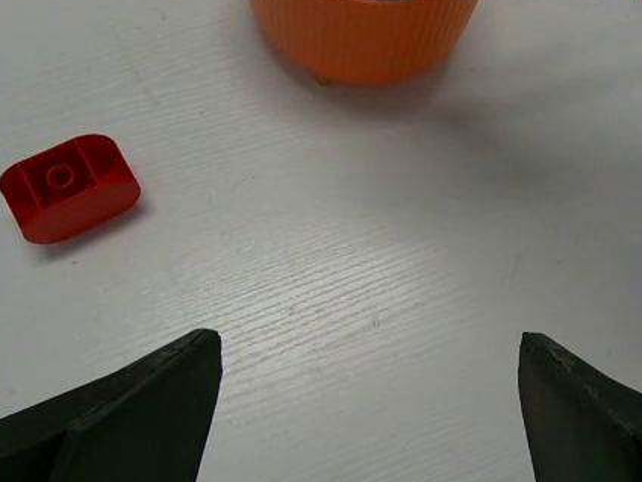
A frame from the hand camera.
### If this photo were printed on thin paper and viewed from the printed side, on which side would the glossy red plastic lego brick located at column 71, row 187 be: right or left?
left

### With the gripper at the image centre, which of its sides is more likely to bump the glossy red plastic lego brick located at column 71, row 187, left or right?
left

